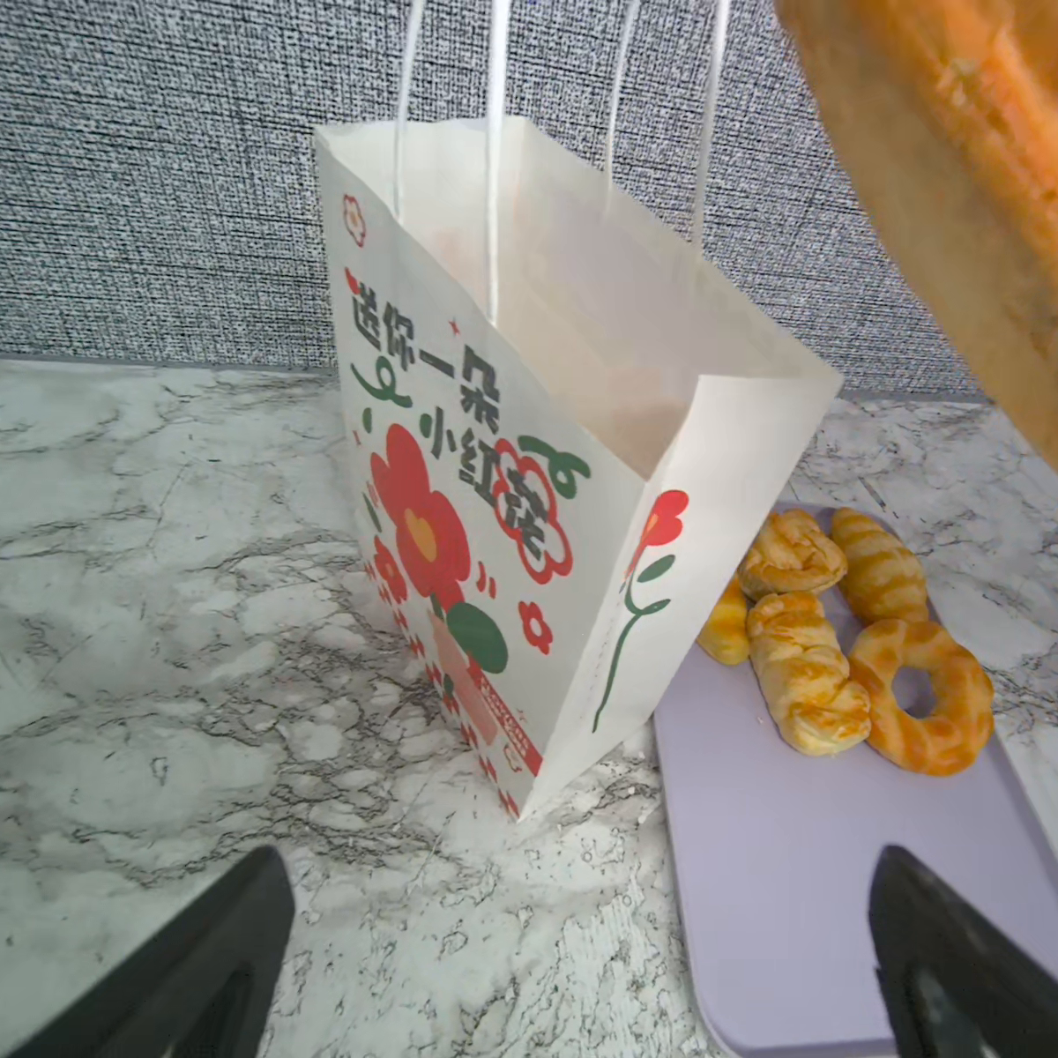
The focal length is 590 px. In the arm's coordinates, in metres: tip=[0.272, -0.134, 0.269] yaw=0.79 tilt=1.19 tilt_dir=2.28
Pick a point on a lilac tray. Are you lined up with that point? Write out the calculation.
Lilac tray: at (780, 821)
Spot straight below the gripper: (458, 1028)
Gap right in the picture ≈ 0.194 m
Gap up in the picture ≈ 0.100 m
Picture right, in the arm's axes = (cos(yaw), sin(yaw)) = (cos(0.79), sin(0.79)) = (0.704, 0.710)
Picture up, in the arm's axes = (-sin(yaw), cos(yaw)) = (-0.710, 0.704)
Move = gap right × picture right + gap up × picture up = 0.194 × (0.704, 0.710) + 0.100 × (-0.710, 0.704) = (0.066, 0.208) m
Target = tip + move = (0.272, -0.134) + (0.066, 0.208) = (0.338, 0.074) m
Distance to move = √(0.066² + 0.208²) = 0.218 m
Lined up (within 0.02 m)? 0.218 ≥ 0.02, so no
